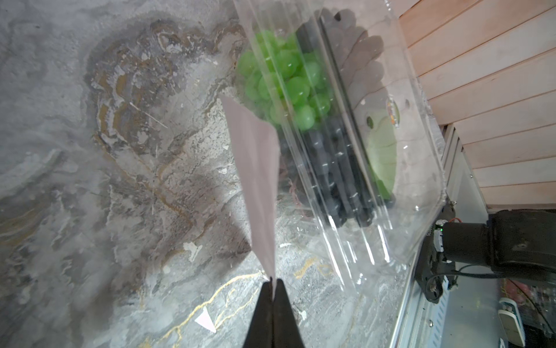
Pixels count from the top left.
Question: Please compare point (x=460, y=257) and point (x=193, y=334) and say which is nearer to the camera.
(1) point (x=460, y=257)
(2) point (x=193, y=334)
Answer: 2

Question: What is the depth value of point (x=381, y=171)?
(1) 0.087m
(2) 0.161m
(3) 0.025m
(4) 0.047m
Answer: 2

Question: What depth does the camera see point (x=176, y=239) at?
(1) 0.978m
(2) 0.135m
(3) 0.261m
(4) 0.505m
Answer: 2

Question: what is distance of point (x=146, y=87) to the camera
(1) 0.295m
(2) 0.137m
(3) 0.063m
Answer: 2

